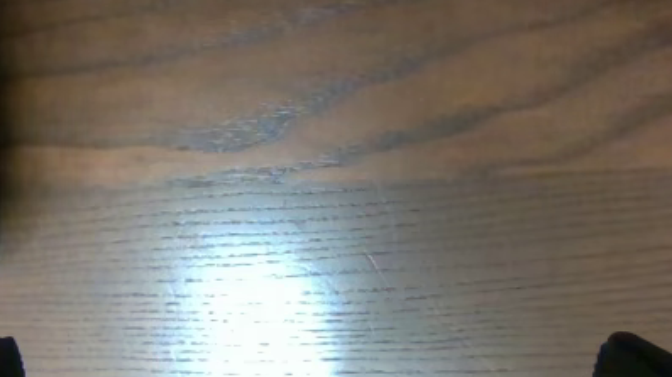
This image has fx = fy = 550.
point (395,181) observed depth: 20.0 cm
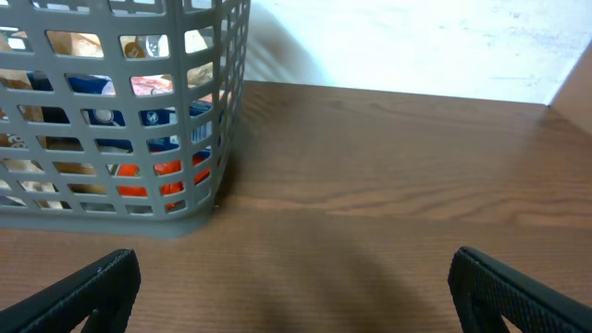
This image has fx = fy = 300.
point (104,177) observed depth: 21.9 cm
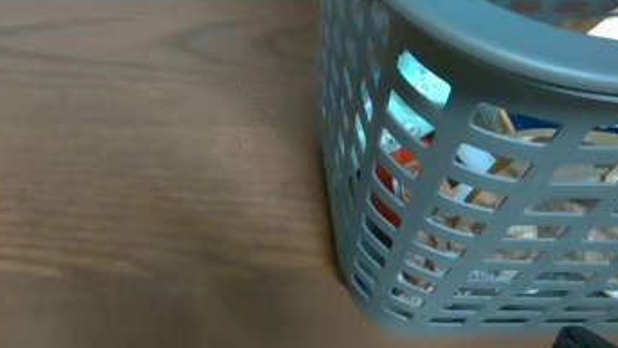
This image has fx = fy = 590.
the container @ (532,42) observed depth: 15.9 cm
